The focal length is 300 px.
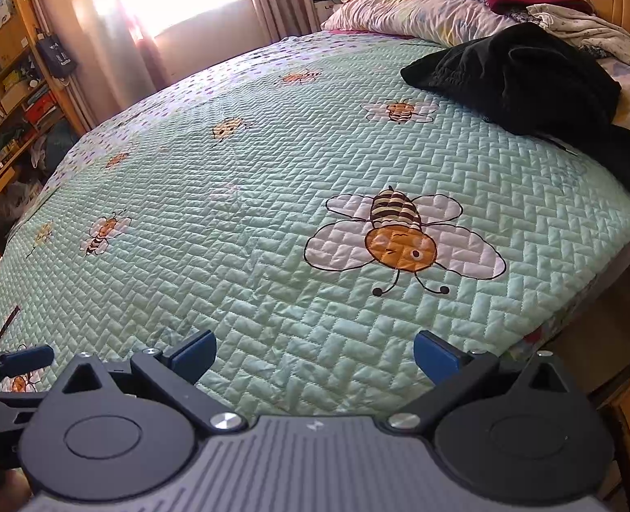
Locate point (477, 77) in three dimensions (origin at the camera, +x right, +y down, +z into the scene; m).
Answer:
(0.264, -0.293, 0.383)

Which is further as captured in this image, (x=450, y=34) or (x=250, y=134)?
(x=450, y=34)

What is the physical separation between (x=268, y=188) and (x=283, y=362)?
245 mm

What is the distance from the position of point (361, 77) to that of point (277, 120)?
26.5cm

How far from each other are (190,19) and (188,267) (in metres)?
2.406

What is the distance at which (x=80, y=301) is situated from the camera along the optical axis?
1.158ft

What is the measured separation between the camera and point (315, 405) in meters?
0.215

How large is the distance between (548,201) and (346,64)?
2.344 feet

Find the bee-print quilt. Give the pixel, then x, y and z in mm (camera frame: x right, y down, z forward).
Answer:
(275,178), at (-56, -111, 422)

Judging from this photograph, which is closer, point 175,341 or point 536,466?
point 536,466

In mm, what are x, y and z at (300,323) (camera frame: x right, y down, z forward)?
(-13, 59, 264)

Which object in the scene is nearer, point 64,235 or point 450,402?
point 450,402

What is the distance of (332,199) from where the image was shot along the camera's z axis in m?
0.355

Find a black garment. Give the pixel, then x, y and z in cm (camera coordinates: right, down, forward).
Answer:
(515, 80), at (29.5, -26.1, 32.2)

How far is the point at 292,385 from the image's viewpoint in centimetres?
22.8

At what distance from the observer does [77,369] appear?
6.6 centimetres

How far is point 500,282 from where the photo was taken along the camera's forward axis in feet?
0.790

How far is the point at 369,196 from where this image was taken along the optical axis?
0.345 metres

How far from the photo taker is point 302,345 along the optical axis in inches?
9.78
